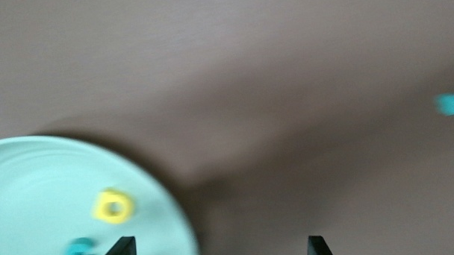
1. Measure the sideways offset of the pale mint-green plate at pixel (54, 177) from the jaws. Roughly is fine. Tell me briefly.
Roughly 13 cm left.
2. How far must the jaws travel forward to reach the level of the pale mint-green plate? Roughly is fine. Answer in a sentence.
It's 5 cm.
